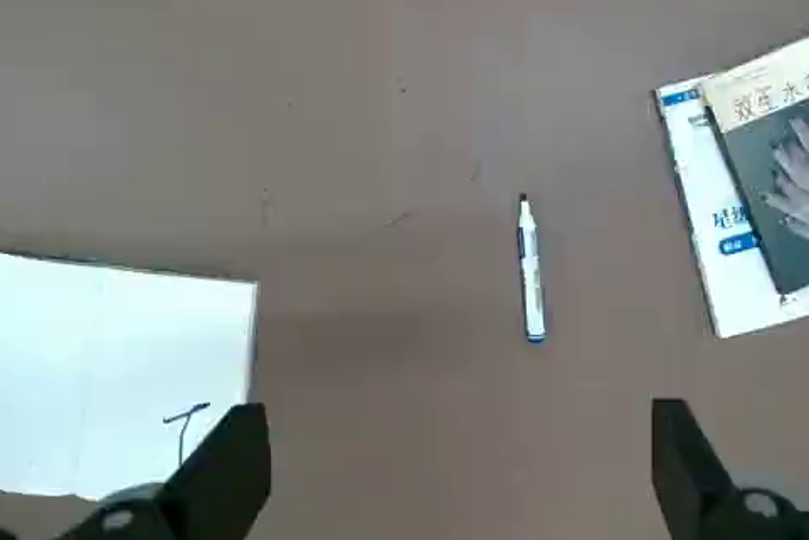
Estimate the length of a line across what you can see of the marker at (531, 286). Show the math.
True span ≈ 13.6 cm
Edge pixels: (525, 193), (535, 341)
Span in pixels = √((535 - 525)² + (341 - 193)²) = 148 px
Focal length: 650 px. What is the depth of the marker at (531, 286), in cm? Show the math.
Distance from the camera = focal length · true span / span in pixels = 650 · 13.6 / 148 = 59.7 cm
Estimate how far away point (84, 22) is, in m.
0.586
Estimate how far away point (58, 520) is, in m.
0.594
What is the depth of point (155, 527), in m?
0.094
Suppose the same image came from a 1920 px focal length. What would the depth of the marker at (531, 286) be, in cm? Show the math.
Distance from the camera = focal length · true span / span in pixels = 1920 · 13.6 / 148 = 176.4 cm
